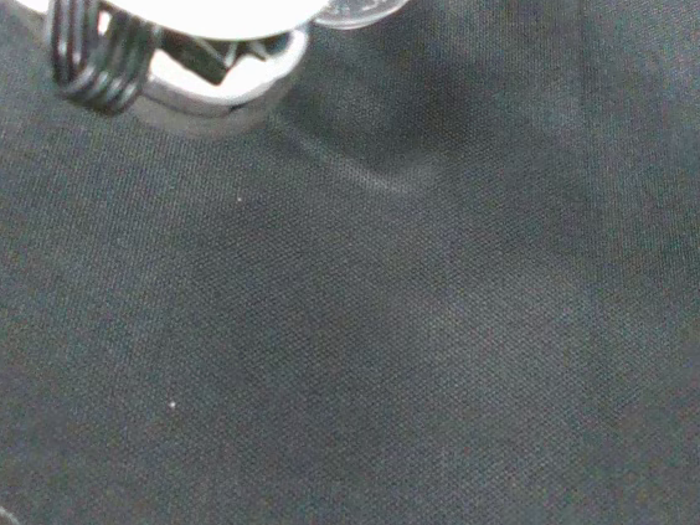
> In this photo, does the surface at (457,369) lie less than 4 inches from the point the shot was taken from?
Nope.
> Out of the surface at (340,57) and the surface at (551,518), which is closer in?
The surface at (551,518).
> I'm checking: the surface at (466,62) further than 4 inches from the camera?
Yep.
